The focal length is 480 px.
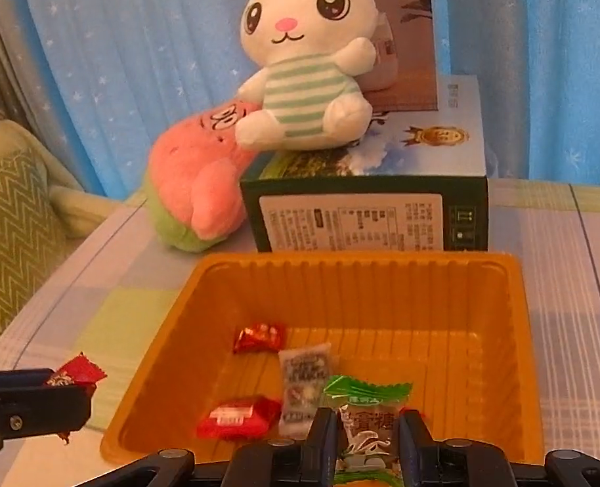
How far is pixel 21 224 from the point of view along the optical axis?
113.4cm

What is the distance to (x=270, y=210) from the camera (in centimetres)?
42.2

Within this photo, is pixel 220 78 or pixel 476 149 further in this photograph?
pixel 220 78

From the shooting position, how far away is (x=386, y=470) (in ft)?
0.38

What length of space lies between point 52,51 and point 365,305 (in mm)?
1183

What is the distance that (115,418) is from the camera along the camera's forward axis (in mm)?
306

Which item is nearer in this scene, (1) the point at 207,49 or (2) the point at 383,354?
(2) the point at 383,354

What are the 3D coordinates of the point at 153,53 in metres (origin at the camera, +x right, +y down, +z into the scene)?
(-0.317, -0.407, 0.961)

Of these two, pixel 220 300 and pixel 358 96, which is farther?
pixel 220 300

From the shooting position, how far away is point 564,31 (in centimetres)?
54.2

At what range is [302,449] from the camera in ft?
0.33

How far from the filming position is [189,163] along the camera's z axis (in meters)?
0.52

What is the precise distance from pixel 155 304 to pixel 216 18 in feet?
1.69

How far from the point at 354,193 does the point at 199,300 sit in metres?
0.16

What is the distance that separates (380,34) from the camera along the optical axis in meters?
0.43

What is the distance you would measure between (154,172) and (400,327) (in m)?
0.33

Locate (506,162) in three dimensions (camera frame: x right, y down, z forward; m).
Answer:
(0.268, -0.113, 0.603)

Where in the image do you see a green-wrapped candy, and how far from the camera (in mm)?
(366, 428), 126 mm
